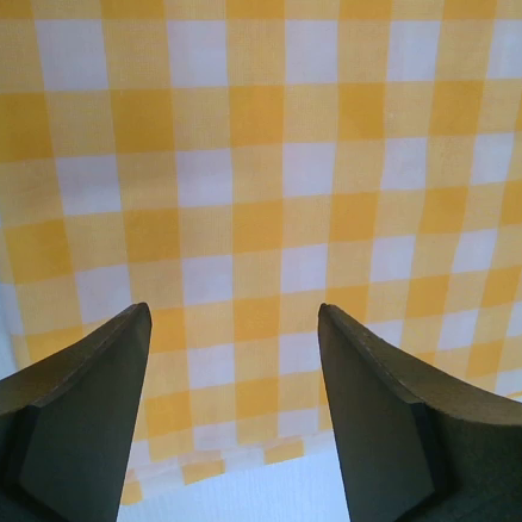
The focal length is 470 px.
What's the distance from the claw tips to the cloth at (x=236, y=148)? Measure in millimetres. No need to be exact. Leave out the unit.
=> 91
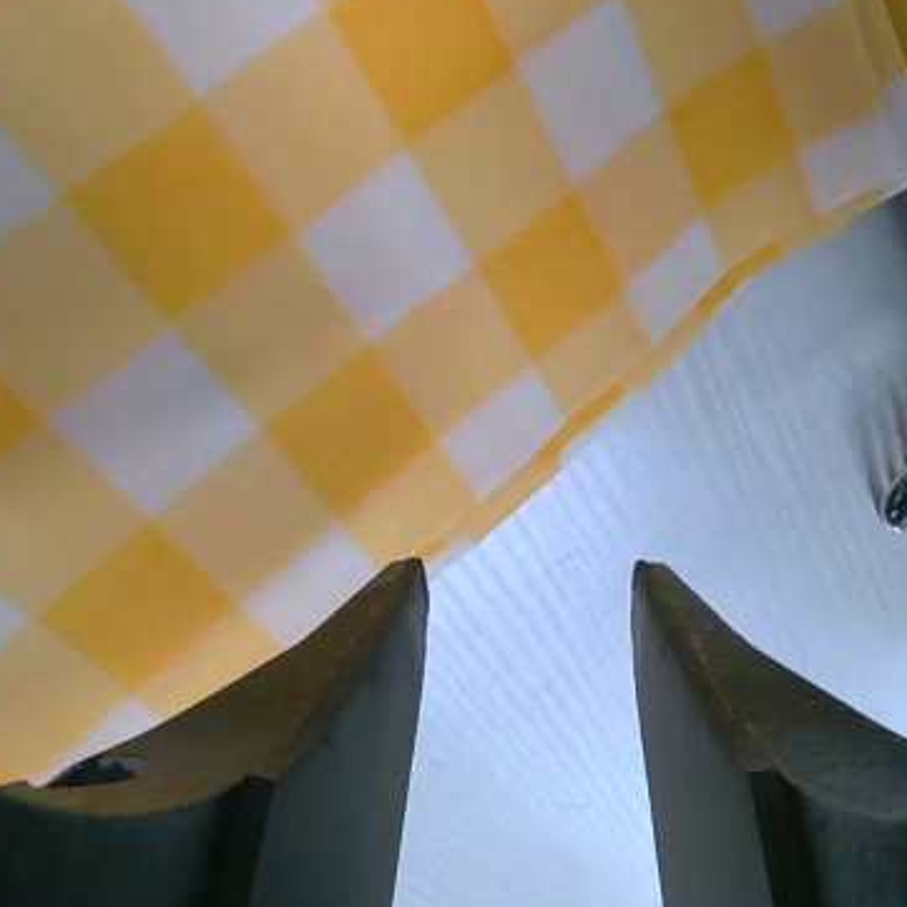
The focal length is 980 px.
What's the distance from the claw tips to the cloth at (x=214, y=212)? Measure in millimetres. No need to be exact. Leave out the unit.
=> 77
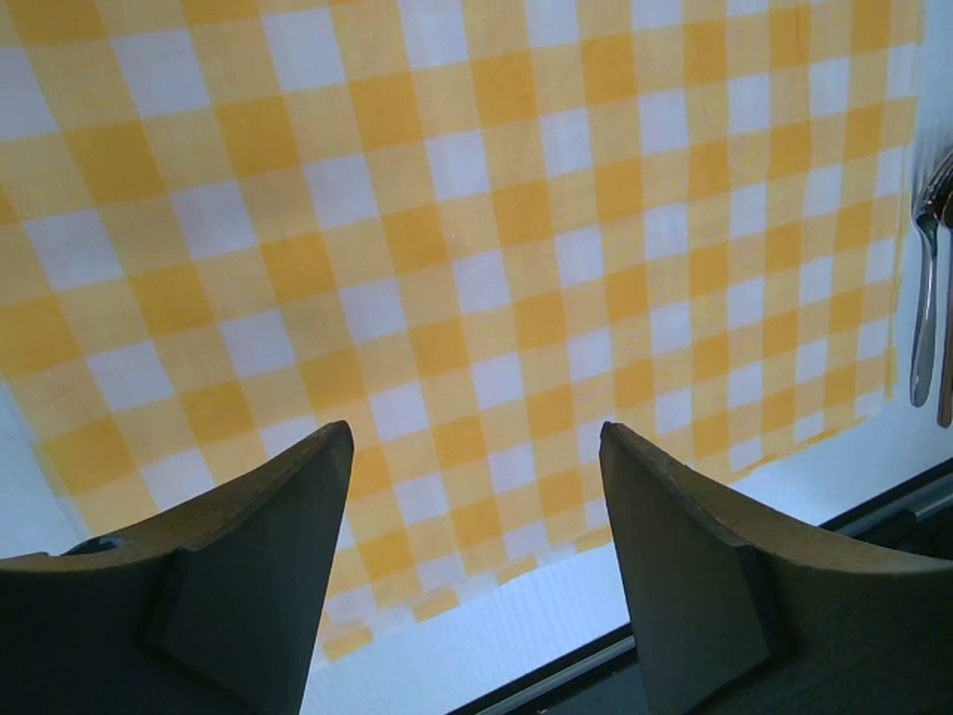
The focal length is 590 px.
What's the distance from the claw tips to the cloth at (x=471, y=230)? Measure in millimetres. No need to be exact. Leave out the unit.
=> 131
